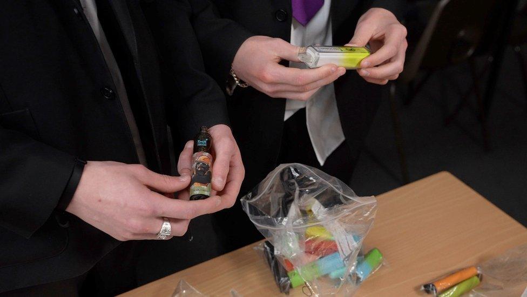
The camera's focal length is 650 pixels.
How much further from the camera does the colorful vape device at pixel <333, 55> appear to be than pixel <10, 209>? (Unit: m) Return JSON.
Answer: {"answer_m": 0.131}
How much further from the camera does pixel <253, 51> appear to be than the brown bottle-shaped vape at pixel <201, 166>? (Unit: m) Return JSON.
Answer: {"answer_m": 0.138}
How much further from the camera does pixel <256, 138> appear to be than the plastic wrapper at pixel <311, 227>? (Unit: m) Return JSON.
Answer: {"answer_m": 0.219}
Quick one: depth of pixel <67, 4>? (Unit: m) Return JSON.
Answer: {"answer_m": 0.734}
distance from the brown bottle-shaped vape at pixel <201, 166> to pixel <253, 51>? (Unit: m) Return JSON.
Answer: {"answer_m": 0.216}
Tell me how far it is between the colorful vape device at pixel <333, 55> and the plastic wrapper at pixel <311, 227>. (Unit: m) Return JSON.
Answer: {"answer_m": 0.222}
